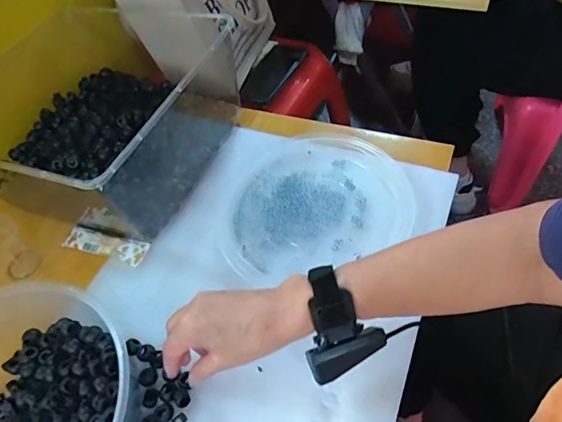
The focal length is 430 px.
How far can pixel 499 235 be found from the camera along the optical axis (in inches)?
13.01

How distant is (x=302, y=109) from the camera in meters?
0.93

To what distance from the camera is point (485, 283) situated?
34.6 cm

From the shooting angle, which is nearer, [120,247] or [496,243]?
[496,243]

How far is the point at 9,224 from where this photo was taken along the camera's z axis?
57.9 cm

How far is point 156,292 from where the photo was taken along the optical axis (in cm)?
53.2

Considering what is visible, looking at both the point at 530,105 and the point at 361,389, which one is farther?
the point at 530,105

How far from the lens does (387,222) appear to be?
1.729ft

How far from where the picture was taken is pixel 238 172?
61.8cm

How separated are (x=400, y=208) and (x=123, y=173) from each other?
1.198ft

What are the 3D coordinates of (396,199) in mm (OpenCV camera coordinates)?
(149, -15, 540)

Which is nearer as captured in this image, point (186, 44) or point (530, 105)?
point (186, 44)

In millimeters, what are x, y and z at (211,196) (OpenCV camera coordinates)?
(-95, -19, 599)

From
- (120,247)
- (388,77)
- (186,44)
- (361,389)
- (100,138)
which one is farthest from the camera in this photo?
(388,77)

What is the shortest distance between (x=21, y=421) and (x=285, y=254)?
315mm

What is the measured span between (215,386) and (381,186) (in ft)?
1.02

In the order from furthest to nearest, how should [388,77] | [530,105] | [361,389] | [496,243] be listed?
[388,77], [530,105], [361,389], [496,243]

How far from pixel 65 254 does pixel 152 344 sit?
0.757 feet

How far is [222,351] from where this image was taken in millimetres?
382

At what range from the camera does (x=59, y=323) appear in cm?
48.0

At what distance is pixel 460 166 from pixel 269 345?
78.5cm

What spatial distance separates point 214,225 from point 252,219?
5.0cm

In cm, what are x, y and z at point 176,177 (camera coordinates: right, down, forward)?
(-14.1, -4.6, 59.7)
